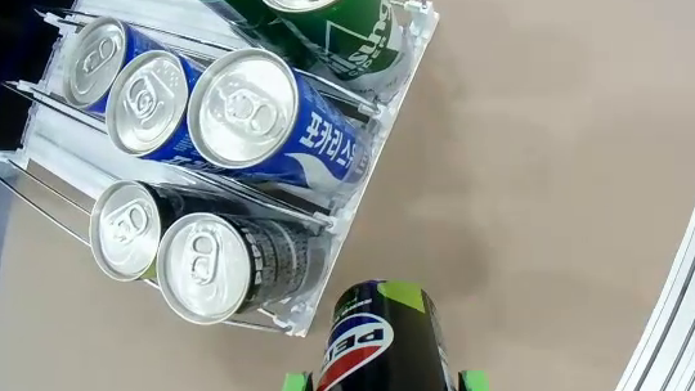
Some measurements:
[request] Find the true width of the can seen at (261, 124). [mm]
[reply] I'd put it at 50 millimetres.
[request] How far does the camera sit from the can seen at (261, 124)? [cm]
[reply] That's 18.0 centimetres.
